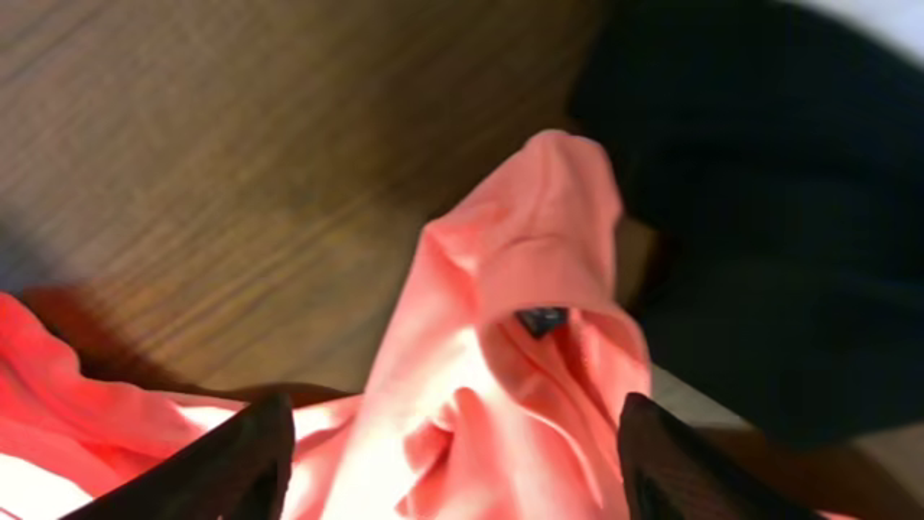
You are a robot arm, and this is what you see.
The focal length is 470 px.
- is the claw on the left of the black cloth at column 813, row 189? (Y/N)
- Y
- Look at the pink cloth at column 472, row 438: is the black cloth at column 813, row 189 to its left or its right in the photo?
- right
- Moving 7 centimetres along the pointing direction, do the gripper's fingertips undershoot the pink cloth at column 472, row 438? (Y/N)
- N
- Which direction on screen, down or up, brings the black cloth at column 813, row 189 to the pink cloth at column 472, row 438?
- down
